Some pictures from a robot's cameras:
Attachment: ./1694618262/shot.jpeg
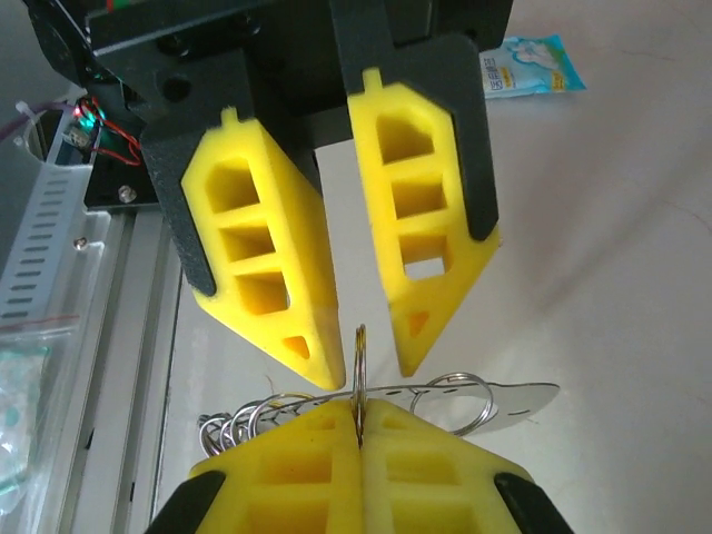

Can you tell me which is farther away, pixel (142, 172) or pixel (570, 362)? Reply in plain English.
Pixel (142, 172), it's more distant.

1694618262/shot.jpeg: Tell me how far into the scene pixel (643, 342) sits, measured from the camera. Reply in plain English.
Pixel (643, 342) sits about 11.7 in away.

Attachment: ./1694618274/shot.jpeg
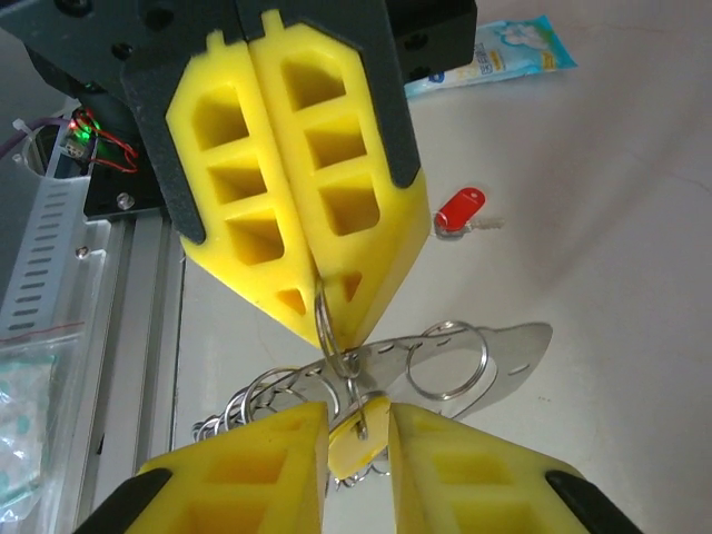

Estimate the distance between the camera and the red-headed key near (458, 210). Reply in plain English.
That's 13.2 in.

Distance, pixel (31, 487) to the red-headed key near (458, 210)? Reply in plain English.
I'd say 12.6 in.

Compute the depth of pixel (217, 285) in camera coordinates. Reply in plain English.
12.4 in from the camera.

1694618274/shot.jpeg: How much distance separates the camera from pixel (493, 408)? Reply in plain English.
Close to 10.4 in.

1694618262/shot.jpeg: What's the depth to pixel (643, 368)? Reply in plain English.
11.3 in.

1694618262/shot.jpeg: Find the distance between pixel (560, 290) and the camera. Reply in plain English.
I'd estimate 12.4 in.

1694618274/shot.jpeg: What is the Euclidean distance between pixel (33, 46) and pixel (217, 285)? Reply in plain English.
It comes to 9.2 in.

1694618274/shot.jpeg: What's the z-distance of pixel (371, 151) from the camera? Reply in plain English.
Maybe 3.2 in.

